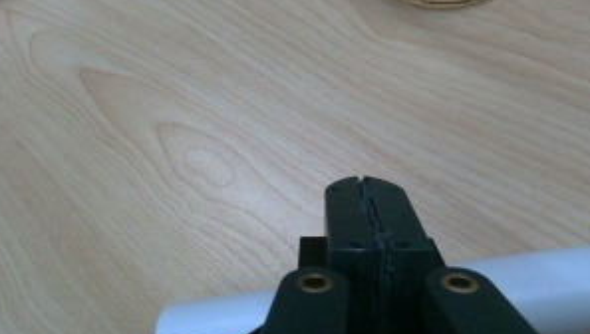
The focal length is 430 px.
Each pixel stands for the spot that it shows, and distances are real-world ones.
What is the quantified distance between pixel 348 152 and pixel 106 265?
0.097 metres

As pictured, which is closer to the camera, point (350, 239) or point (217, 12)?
point (350, 239)

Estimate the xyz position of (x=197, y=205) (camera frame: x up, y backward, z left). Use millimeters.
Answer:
(-15, -163, 36)

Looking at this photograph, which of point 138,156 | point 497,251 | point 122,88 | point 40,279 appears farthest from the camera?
point 122,88

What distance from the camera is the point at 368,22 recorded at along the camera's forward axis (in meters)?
0.199

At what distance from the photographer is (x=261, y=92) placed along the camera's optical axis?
7.35 inches

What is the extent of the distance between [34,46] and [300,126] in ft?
0.480

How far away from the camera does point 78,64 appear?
0.213 m

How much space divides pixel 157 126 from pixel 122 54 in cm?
5.1

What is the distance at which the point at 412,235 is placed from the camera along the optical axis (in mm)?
80

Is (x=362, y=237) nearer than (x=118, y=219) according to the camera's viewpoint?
Yes

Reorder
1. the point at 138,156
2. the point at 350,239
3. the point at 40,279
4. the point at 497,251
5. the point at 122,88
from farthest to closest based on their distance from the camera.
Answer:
the point at 122,88 → the point at 138,156 → the point at 40,279 → the point at 497,251 → the point at 350,239

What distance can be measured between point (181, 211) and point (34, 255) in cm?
5.6

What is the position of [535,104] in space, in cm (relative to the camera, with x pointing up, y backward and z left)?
(2.4, -16.3, -9.4)

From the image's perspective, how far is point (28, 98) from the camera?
206 millimetres

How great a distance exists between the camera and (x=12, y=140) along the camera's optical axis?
0.194 m

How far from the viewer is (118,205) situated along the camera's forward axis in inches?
6.63

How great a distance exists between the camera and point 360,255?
7.7 cm

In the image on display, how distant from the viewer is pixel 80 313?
0.487 ft

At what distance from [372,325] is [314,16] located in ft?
0.535

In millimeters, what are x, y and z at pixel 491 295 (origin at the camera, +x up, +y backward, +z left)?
(-20, -65, -31)

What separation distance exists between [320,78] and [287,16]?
0.044 m

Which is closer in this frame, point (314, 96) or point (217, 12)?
point (314, 96)
